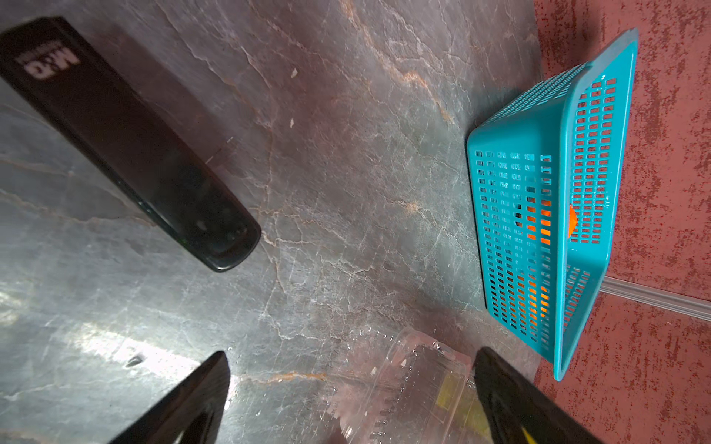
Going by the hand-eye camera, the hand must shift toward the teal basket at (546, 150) up.
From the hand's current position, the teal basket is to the right.
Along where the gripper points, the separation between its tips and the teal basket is 6 in.
